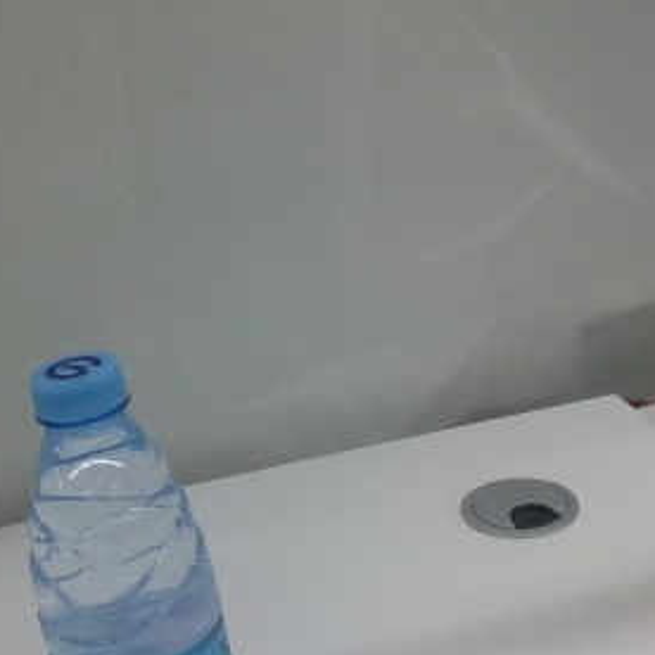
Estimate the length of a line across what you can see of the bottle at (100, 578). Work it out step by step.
Actual size ≈ 6.3 cm
Endpoints: (36, 594), (206, 554)
Size in the image = √((206 - 36)² + (594 - 554)²) = 175 px
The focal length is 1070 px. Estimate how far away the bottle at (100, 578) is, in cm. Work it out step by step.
Distance from the camera = focal length × actual size / size in the image = 1070 × 6.3 / 175 = 38.5 cm
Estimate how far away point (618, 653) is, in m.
0.438
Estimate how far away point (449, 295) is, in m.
0.667
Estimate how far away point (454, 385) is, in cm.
69.1
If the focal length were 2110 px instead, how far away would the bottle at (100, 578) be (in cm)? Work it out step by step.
Distance from the camera = focal length × actual size / size in the image = 2110 × 6.3 / 175 = 76.0 cm
